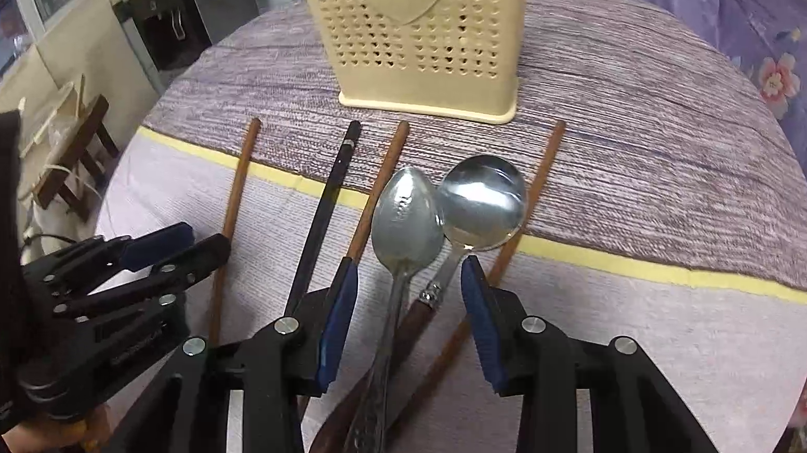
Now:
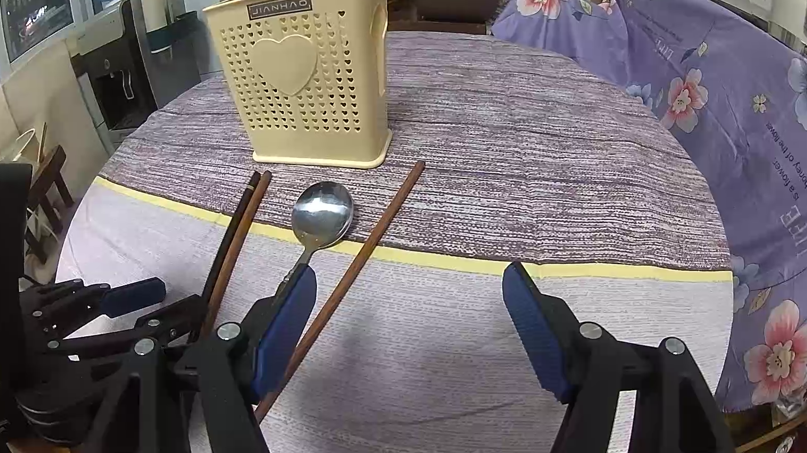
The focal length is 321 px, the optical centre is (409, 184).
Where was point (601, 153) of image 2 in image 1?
[731, 138]
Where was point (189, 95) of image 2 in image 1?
[249, 28]
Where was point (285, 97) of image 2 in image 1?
[394, 25]
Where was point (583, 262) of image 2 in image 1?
[728, 272]
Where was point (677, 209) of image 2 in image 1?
[791, 217]
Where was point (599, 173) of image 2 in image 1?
[734, 162]
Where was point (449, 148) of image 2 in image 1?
[586, 108]
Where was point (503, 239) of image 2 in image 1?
[658, 235]
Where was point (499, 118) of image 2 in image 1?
[629, 76]
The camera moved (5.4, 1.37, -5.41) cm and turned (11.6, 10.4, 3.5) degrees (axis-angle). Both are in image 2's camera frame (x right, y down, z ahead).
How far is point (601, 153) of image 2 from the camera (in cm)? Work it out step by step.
In image 1: (731, 138)
Lens distortion: too large to triangulate
Estimated depth ≈ 27.5 cm
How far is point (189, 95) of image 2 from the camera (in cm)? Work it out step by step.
In image 1: (249, 28)
Lens distortion: too large to triangulate
Estimated depth ≈ 44.3 cm
